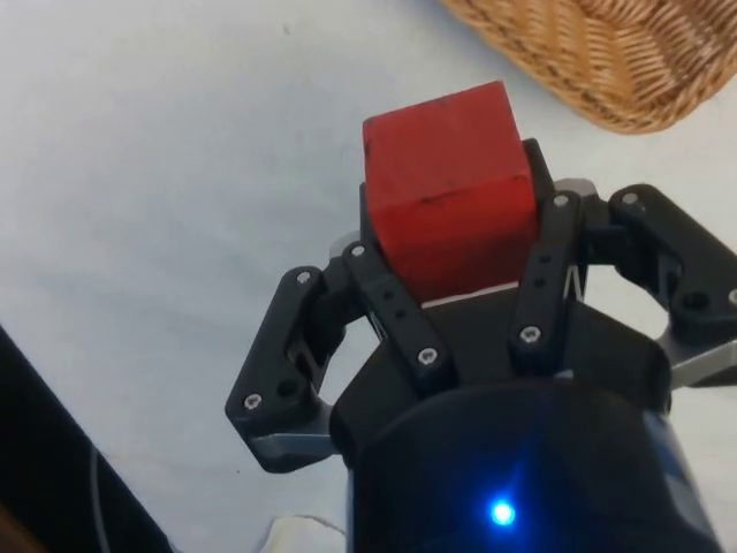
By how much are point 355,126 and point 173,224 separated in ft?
0.50

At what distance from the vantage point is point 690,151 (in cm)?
45.1

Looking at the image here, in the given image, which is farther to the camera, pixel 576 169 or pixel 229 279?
pixel 229 279

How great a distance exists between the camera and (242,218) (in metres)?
0.49

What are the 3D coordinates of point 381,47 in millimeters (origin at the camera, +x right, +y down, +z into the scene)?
(6, -140, 408)

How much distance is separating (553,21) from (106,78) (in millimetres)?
261

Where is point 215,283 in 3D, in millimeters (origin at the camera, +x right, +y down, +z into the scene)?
(-118, -4, 536)

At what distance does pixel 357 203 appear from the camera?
1.583ft

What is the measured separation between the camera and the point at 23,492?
106.5 cm

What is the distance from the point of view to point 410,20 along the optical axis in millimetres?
397

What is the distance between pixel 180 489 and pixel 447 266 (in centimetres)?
62.5

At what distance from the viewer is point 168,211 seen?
0.49 metres

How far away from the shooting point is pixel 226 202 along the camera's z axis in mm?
484

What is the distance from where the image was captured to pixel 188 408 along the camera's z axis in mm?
640

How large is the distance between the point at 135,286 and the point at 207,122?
16.0 cm

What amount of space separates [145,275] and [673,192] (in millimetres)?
381

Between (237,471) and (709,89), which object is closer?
(709,89)

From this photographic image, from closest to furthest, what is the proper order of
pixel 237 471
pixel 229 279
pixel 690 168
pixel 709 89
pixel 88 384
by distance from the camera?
1. pixel 709 89
2. pixel 690 168
3. pixel 229 279
4. pixel 88 384
5. pixel 237 471

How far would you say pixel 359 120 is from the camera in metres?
0.44

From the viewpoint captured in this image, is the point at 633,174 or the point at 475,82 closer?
the point at 475,82

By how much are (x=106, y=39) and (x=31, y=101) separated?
0.07 m

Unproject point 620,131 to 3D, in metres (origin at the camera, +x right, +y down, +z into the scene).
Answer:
(0.131, -0.082, 0.369)

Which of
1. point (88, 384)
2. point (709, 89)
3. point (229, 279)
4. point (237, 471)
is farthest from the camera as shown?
point (237, 471)
